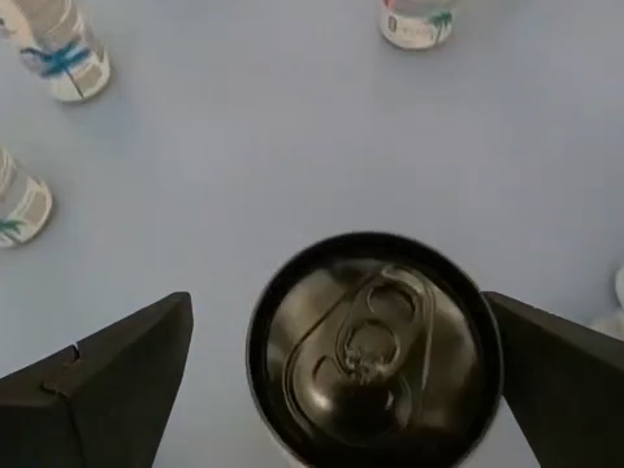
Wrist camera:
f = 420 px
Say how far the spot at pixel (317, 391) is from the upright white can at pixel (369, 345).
0.6 inches
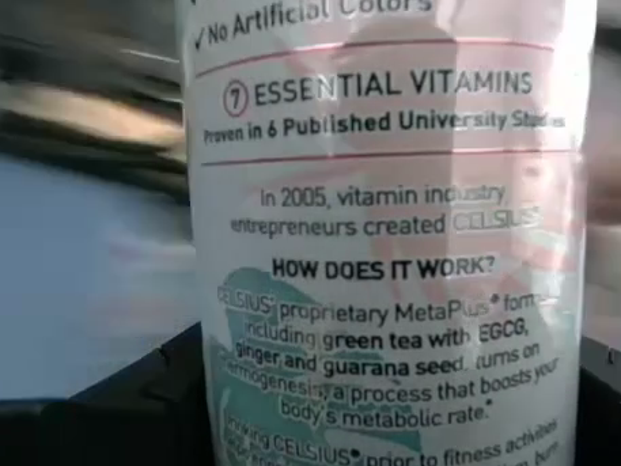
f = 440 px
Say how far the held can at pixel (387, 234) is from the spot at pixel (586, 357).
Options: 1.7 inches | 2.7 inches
1.7 inches
